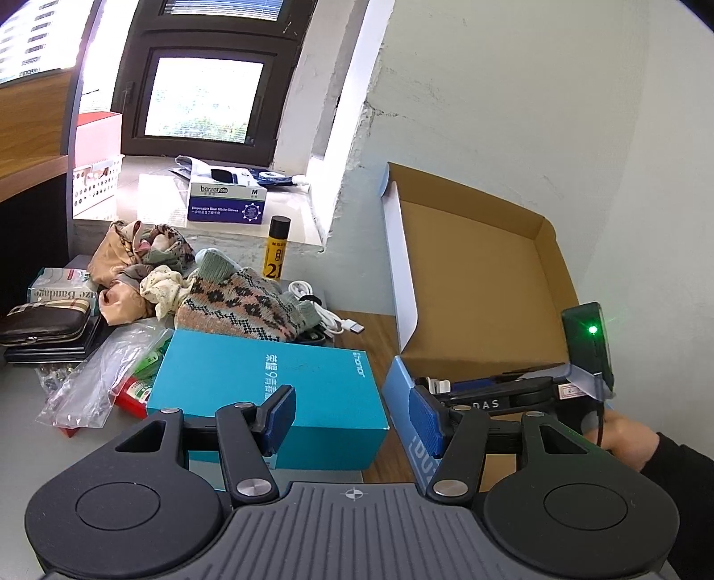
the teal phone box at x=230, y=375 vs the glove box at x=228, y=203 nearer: teal phone box
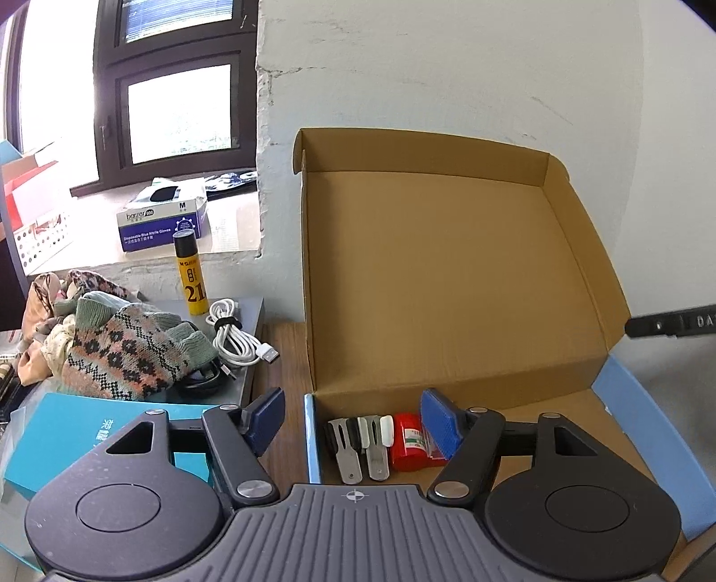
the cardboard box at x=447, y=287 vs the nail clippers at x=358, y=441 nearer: nail clippers
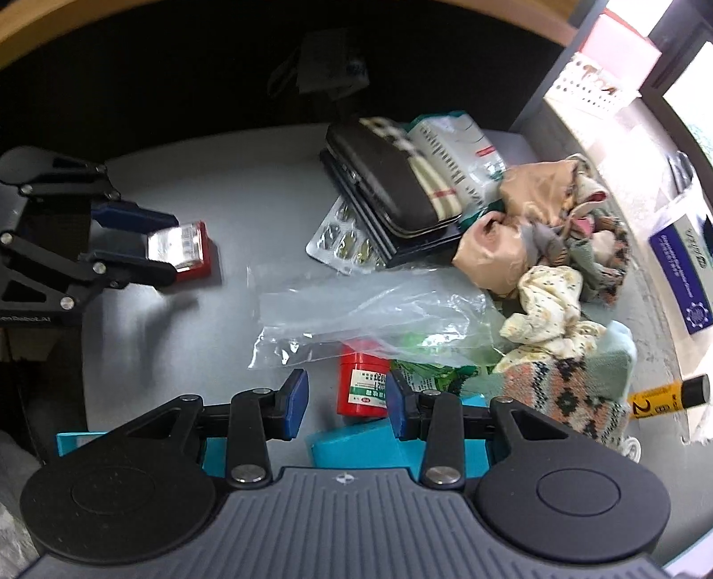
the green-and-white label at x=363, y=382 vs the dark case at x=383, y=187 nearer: green-and-white label
